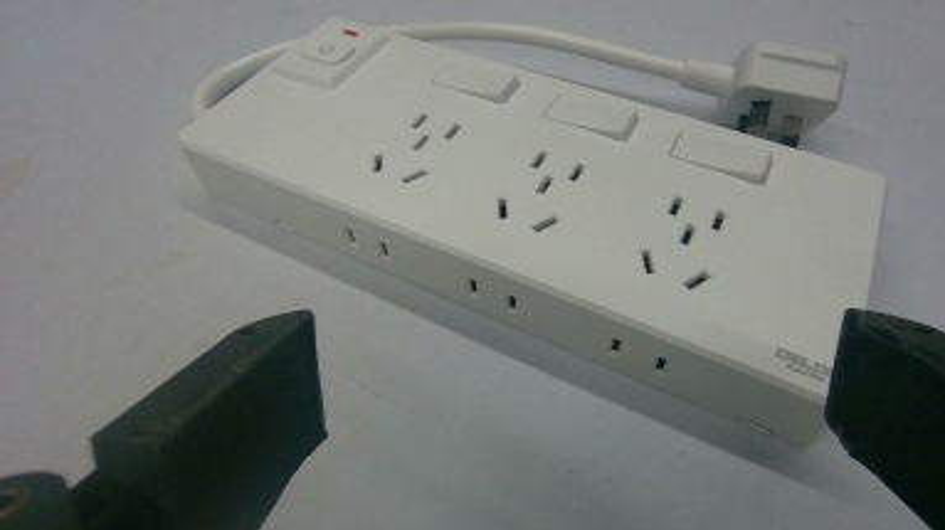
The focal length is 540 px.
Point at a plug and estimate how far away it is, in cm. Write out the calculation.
Pixel: (778, 94)
Edge pixels: (685, 78), (838, 104)
Size in pixels = √((838 - 685)² + (104 - 78)²) = 155 px
Real size ≈ 5.1 cm
Distance from the camera = focal length · real size / size in pixels = 540 · 5.1 / 155 = 17.8 cm
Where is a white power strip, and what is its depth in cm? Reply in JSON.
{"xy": [647, 235], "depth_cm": 15.0}
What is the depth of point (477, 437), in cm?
14.3
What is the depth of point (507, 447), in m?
0.141
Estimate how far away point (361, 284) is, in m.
0.171
